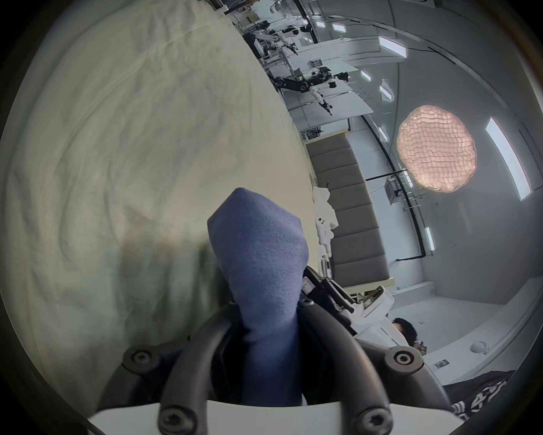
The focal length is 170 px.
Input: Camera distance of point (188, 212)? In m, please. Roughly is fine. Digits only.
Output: 0.12
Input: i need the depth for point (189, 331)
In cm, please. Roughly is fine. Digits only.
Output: 9
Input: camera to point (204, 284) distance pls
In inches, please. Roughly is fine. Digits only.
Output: 5
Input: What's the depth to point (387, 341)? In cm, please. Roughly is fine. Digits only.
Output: 13
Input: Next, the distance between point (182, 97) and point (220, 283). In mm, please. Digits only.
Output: 184
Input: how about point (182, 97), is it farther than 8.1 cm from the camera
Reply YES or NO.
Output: YES
